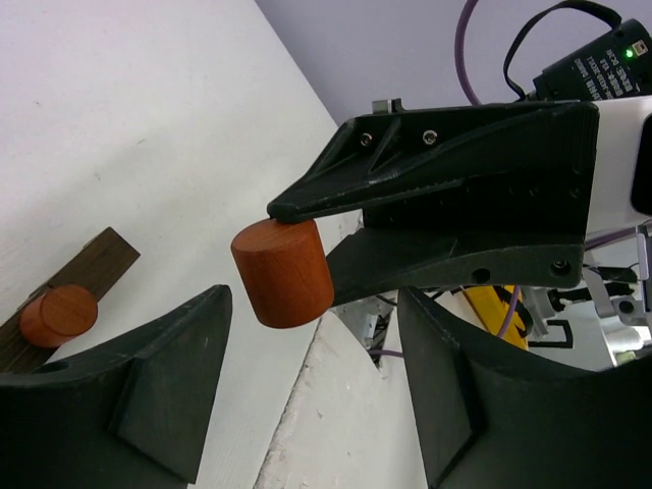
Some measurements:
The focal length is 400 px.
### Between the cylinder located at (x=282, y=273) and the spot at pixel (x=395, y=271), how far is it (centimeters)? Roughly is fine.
5 centimeters

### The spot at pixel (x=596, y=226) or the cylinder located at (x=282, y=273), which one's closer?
the cylinder located at (x=282, y=273)

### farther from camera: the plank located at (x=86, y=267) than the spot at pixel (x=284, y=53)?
nope

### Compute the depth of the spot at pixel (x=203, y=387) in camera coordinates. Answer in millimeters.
117 millimeters

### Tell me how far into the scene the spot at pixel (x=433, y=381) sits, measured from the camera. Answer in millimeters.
98 millimeters

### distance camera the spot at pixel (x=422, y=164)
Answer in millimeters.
162 millimeters

